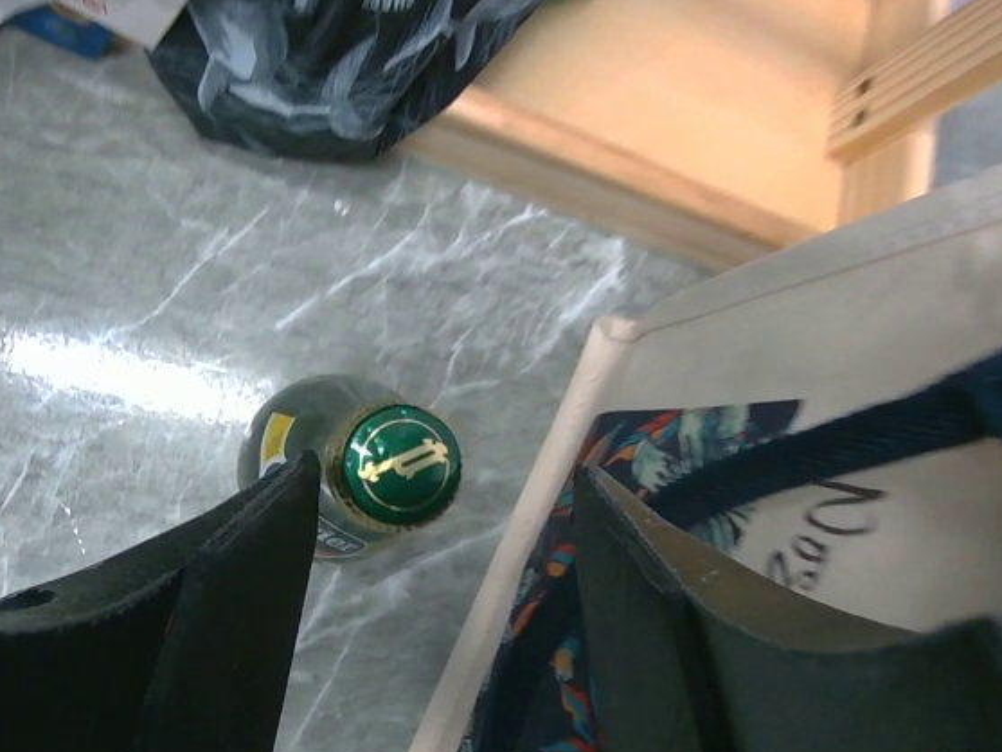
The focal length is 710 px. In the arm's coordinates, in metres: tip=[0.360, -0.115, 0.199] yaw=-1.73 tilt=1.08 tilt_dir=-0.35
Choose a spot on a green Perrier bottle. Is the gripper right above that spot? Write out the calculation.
Green Perrier bottle: pixel (389, 456)
Where the gripper would land: (444, 476)
Gap right in the picture ≈ -0.013 m
Gap up in the picture ≈ 0.003 m
Picture right, in the arm's axes = (cos(yaw), sin(yaw)) = (cos(-1.73), sin(-1.73)) = (-0.159, -0.987)
Picture up, in the arm's axes = (-sin(yaw), cos(yaw)) = (0.987, -0.159)
Move = gap right × picture right + gap up × picture up = -0.013 × (-0.159, -0.987) + 0.003 × (0.987, -0.159) = (0.005, 0.012) m
Target = tip + move = (0.360, -0.115) + (0.005, 0.012) = (0.365, -0.103) m
Distance to move = √(0.005² + 0.012²) = 0.013 m
Lined up (within 0.02 m)? 0.013 < 0.02, so yes
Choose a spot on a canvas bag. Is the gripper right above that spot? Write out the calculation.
Canvas bag: pixel (857, 317)
Where the gripper would land: (444, 476)
Gap right in the picture ≈ 0.124 m
Gap up in the picture ≈ 0.049 m
Picture right, in the arm's axes = (cos(yaw), sin(yaw)) = (cos(-1.73), sin(-1.73)) = (-0.159, -0.987)
Picture up, in the arm's axes = (-sin(yaw), cos(yaw)) = (0.987, -0.159)
Move = gap right × picture right + gap up × picture up = 0.124 × (-0.159, -0.987) + 0.049 × (0.987, -0.159) = (0.029, -0.130) m
Target = tip + move = (0.360, -0.115) + (0.029, -0.130) = (0.389, -0.245) m
Distance to move = √(0.029² + (-0.130)²) = 0.133 m
Lined up (within 0.02 m)? 0.133 ≥ 0.02, so no
